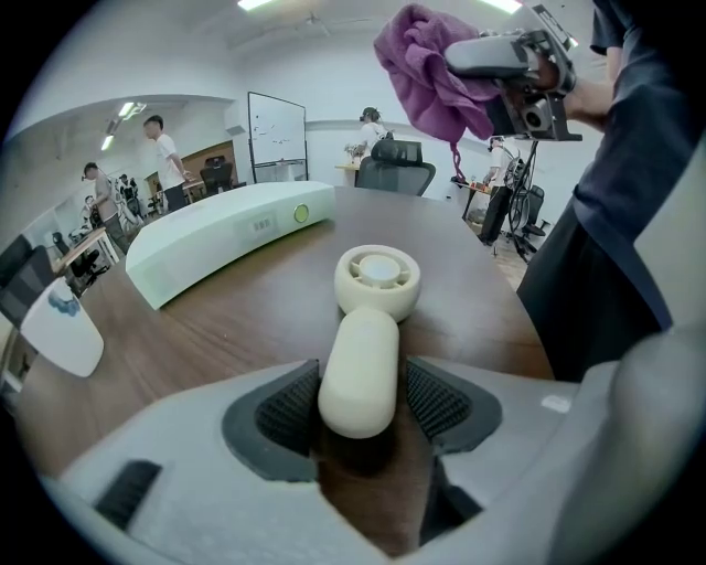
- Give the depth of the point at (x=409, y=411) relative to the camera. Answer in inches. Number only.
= 3.5
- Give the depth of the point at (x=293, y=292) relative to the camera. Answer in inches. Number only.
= 6.4
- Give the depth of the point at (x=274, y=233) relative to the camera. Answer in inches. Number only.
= 8.8
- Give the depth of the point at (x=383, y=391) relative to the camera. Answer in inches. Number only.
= 2.7
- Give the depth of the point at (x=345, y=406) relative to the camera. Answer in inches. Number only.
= 2.5
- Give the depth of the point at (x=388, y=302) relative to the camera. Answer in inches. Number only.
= 4.9
